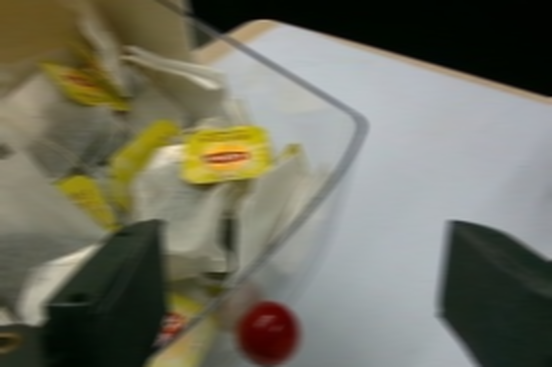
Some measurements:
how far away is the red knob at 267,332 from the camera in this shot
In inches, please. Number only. 4
